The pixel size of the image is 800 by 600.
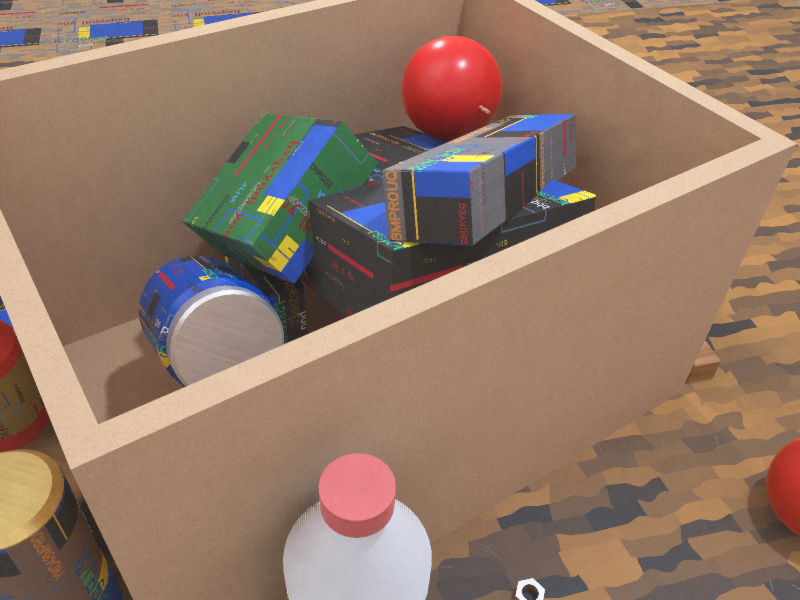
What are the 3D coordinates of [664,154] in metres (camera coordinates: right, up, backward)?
(0.171, 0.094, -0.483)

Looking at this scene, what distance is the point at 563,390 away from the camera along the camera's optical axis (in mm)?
444

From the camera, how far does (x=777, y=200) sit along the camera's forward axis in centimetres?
75.7

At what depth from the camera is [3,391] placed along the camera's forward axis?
478mm

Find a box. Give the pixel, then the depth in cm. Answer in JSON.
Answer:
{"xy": [278, 191], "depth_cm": 44.8}

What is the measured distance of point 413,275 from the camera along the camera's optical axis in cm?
39.6

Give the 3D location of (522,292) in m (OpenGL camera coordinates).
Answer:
(0.057, 0.004, -0.348)

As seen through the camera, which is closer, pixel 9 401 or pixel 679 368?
pixel 9 401

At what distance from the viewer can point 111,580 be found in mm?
414

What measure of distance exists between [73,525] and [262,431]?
130mm

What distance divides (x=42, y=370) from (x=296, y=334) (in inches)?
11.07

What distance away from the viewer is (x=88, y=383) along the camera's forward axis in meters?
0.552

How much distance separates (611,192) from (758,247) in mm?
250

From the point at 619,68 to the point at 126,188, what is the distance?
346 millimetres

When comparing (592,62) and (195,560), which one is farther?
(592,62)

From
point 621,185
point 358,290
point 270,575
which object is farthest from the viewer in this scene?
point 621,185

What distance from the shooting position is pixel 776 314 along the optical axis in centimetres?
63.7

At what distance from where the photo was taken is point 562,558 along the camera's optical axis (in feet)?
1.541
